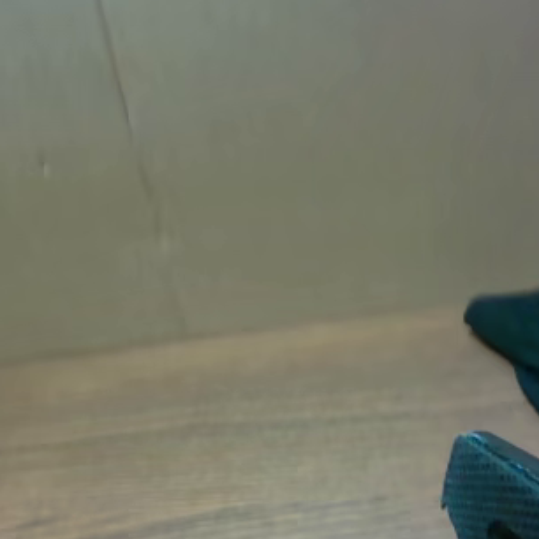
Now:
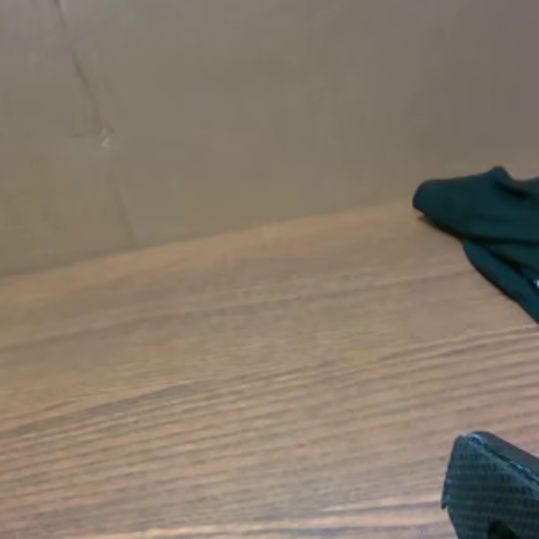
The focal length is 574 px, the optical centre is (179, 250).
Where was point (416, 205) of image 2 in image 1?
[467, 320]
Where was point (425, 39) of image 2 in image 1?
[480, 161]
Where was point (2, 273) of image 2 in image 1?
[58, 355]
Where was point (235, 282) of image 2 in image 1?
[286, 391]
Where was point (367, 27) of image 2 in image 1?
[423, 148]
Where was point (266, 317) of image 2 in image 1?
[319, 437]
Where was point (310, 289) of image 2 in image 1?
[362, 408]
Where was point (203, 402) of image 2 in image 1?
[259, 530]
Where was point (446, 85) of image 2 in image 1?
[499, 204]
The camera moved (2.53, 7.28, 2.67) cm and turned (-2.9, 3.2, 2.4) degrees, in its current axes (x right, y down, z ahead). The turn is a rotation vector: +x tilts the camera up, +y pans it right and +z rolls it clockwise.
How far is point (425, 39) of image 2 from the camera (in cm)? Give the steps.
In image 1: (480, 161)
Lens distortion: small
With the camera's turn undone = (480, 161) rotated by (2.9, -3.2, -2.4) degrees = (438, 122)
Parallax in y = 122 - 39 = 83 px
Pixels from centre = 122 - 250 = -128 px
Depth = (focal length × move down - pixels from centre × move ahead) / parallax = (574 × 7.28 - (-128) × 2.67) / 83 = (4178.72 - (-341.76)) / 83 = 4520.48 / 83 = 54.5 cm
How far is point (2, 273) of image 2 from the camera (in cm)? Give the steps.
In image 1: (58, 355)
Lens distortion: small
With the camera's turn undone = (58, 355) rotated by (2.9, -3.2, -2.4) degrees = (29, 332)
Parallax in y = 332 - 273 = 59 px
Pixels from centre = 332 - 250 = 82 px
Depth = (focal length × move down - pixels from centre × move ahead) / parallax = (574 × 7.28 - 82 × 2.67) / 59 = (4178.72 - 218.94) / 59 = 3959.78 / 59 = 67.1 cm
